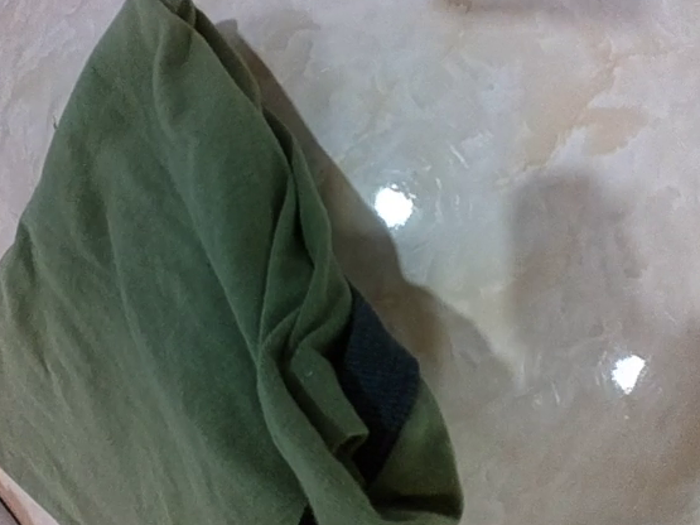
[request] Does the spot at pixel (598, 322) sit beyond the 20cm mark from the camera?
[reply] no
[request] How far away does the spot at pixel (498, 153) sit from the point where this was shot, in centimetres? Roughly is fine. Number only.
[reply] 14
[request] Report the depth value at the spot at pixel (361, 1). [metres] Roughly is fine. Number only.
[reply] 0.14
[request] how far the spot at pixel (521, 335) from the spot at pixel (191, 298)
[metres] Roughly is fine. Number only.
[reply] 0.11
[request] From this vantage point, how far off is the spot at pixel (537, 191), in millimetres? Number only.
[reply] 133
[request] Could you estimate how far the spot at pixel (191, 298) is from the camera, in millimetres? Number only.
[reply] 138
